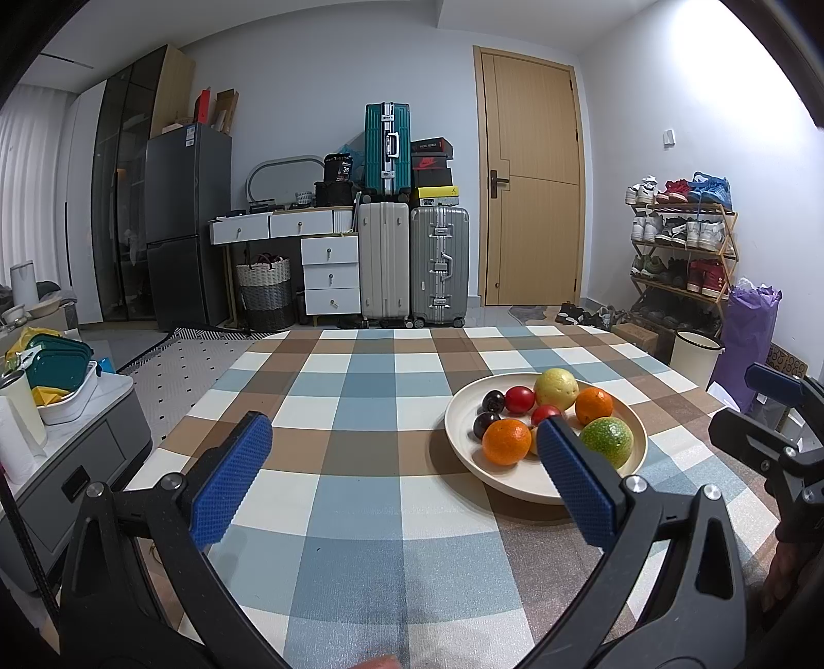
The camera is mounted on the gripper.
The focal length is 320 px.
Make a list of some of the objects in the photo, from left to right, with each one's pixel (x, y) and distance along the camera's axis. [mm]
- dark gray refrigerator: [187, 184], 1532 mm
- woven laundry basket: [264, 285], 1787 mm
- silver suitcase: [383, 235], 1770 mm
- green suitcase: [388, 143], 1649 mm
- silver suitcase: [440, 234], 1761 mm
- dark purple fruit: [482, 422], 267 mm
- dark purple fruit: [494, 401], 298 mm
- orange fruit: [506, 442], 223 mm
- red fruit: [519, 400], 297 mm
- white plate: [527, 480], 214 mm
- red fruit: [542, 412], 265 mm
- green fruit: [558, 387], 283 mm
- orange fruit: [591, 403], 262 mm
- green fruit: [611, 437], 192 mm

